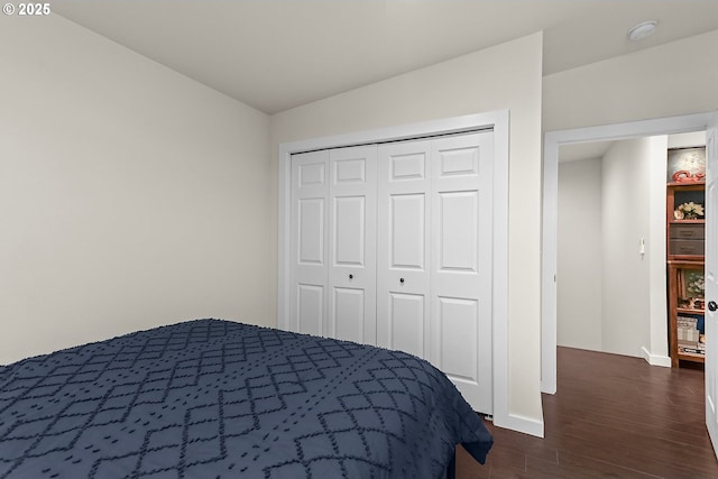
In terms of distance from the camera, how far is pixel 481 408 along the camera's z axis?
2447 mm

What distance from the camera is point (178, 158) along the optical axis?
2.67 meters

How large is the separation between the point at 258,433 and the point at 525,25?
256 centimetres

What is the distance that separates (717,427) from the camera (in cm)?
197

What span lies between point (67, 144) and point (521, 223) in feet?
9.40

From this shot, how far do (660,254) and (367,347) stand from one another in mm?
3737

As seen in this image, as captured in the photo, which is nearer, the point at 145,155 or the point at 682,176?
the point at 145,155

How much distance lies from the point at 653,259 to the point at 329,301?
351cm

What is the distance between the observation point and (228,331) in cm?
201

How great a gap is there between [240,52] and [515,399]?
120 inches

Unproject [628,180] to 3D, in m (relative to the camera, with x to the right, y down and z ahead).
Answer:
(3.34, -0.74, 4.25)

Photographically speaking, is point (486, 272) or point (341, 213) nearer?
point (486, 272)

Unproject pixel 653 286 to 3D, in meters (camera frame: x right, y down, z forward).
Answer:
(3.16, 0.51, 3.69)

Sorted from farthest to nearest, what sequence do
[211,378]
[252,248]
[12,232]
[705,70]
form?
[252,248], [705,70], [12,232], [211,378]

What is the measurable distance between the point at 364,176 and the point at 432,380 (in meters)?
1.93

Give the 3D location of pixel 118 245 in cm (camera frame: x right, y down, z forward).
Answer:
(-160, 4, 228)

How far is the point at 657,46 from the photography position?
2.44 m

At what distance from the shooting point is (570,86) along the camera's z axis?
9.20ft

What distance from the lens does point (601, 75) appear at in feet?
8.75

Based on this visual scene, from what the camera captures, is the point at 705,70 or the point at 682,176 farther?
the point at 682,176

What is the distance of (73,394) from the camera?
1.18 metres

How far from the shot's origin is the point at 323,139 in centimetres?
315

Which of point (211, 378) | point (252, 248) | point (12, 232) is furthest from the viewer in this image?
point (252, 248)
